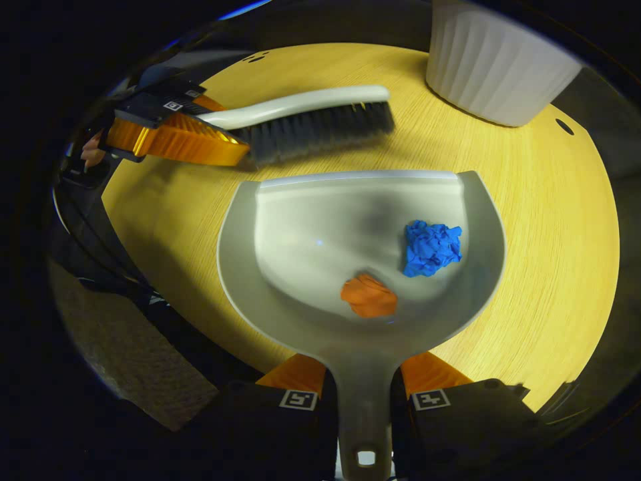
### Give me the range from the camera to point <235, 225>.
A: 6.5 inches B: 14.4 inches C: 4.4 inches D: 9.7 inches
A

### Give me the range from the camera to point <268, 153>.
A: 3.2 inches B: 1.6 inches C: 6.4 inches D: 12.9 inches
C

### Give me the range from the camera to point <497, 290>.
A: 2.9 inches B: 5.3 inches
B

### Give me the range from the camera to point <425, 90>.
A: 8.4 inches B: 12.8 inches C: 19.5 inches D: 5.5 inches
A

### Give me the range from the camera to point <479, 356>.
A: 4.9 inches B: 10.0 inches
A

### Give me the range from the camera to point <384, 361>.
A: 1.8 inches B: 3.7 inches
B

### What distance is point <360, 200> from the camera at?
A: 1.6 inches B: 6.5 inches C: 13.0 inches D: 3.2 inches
B

